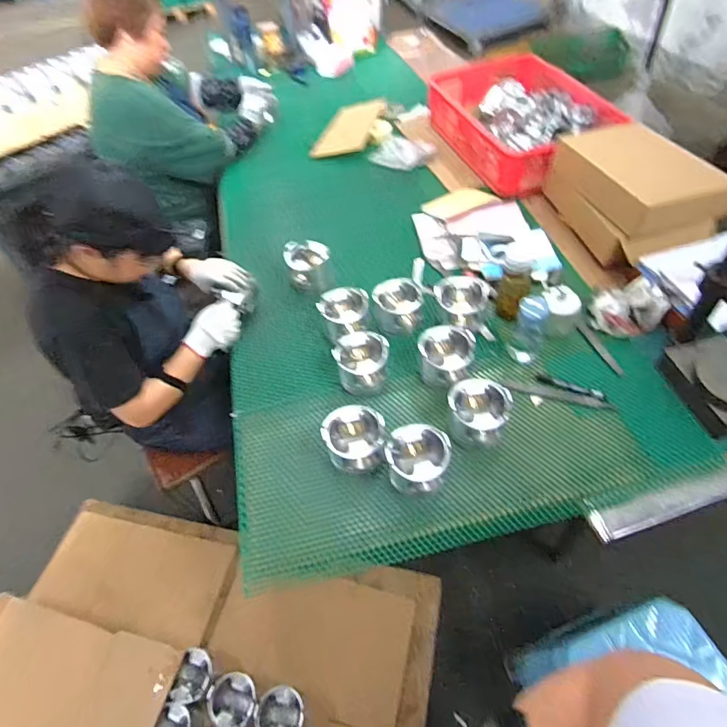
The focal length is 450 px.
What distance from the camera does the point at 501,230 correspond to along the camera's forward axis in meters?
1.308

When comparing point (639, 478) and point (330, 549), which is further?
point (330, 549)

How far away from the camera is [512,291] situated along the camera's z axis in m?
1.066

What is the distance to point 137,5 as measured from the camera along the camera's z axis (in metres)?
1.460

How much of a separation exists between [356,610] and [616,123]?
1.730 metres

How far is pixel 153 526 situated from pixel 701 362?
1.548 metres

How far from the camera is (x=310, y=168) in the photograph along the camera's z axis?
1.749 meters

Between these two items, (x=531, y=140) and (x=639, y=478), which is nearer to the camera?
(x=639, y=478)

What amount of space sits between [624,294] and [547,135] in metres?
0.689

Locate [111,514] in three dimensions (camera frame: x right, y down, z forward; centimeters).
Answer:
(-80.8, 48.4, 143.6)

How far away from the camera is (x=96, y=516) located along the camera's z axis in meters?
1.434

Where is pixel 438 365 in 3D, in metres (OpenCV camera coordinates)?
(0.162, 0.004, 0.971)

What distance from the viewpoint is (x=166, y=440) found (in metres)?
1.271

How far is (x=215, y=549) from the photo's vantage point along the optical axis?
1.428 meters

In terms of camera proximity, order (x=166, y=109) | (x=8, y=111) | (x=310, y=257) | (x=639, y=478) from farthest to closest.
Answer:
(x=8, y=111) > (x=166, y=109) > (x=310, y=257) > (x=639, y=478)

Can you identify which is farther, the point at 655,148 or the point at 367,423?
the point at 655,148

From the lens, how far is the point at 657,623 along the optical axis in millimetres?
915

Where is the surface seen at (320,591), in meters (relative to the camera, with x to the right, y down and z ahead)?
(-0.126, 0.666, 1.309)

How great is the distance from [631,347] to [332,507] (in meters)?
0.889

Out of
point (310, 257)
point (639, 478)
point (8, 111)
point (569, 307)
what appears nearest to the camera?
point (639, 478)

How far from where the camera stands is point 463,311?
1.057 metres

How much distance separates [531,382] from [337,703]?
975mm

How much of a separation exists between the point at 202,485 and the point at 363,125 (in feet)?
4.916
